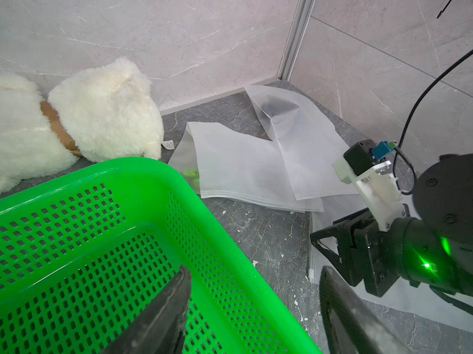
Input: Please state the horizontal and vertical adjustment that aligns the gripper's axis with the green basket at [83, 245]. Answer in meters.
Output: To center the green basket at [83, 245] on the tool axis, the gripper moves 0.211 meters to the left and 0.100 meters down.
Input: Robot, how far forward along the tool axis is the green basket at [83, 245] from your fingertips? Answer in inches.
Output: The green basket at [83, 245] is 4.6 inches ahead.
